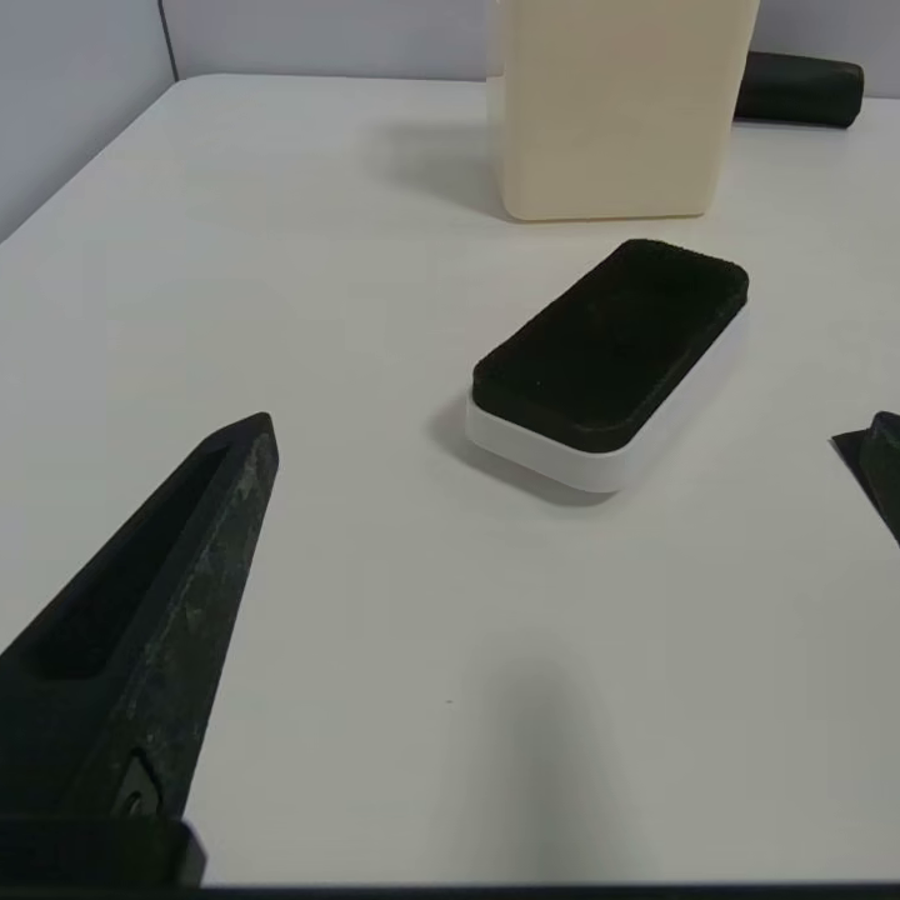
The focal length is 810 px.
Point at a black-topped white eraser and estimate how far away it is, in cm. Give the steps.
Position in the image: (603, 373)
Endpoints: (551, 304), (682, 424)
Apparent span = √((682 − 551)² + (424 − 304)²) = 178 px
Real span ≈ 6.2 cm
Distance from the camera = focal length × real span / apparent span = 810 × 6.2 / 178 = 28.2 cm
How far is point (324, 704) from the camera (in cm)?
20.2
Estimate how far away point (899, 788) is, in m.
0.19
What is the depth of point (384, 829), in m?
0.18
